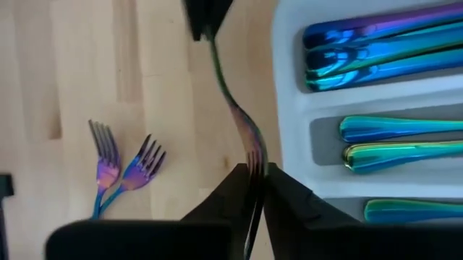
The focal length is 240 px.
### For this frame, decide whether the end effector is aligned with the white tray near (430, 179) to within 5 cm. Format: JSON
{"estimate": false}

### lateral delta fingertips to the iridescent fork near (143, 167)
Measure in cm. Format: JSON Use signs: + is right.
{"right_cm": -8.8}

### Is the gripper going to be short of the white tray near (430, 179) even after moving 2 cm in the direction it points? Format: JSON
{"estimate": true}

